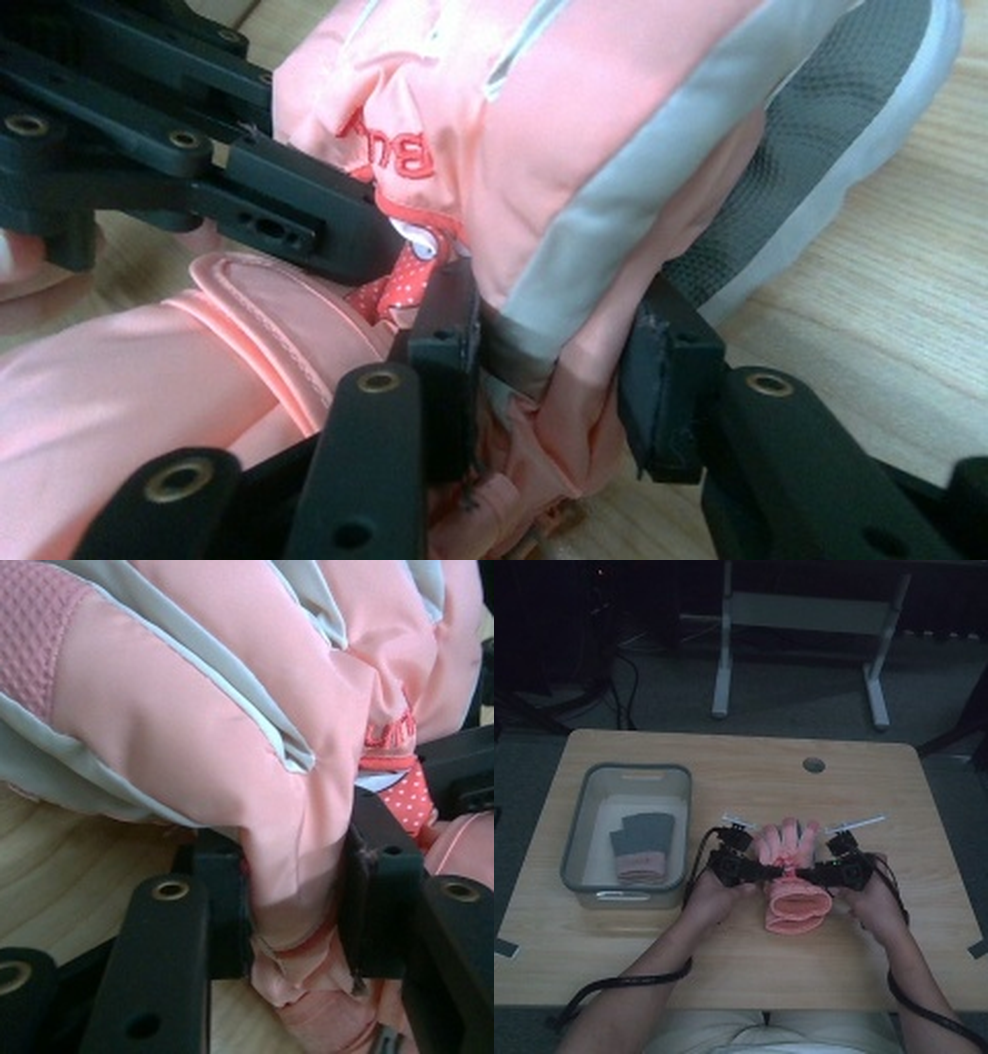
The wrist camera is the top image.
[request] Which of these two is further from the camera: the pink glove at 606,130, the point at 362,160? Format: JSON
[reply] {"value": "point at 362,160"}
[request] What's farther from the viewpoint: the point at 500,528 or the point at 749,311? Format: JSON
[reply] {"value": "point at 749,311"}
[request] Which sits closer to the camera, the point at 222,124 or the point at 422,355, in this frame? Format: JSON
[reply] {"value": "point at 422,355"}
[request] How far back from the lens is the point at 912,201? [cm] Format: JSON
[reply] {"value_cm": 12.2}
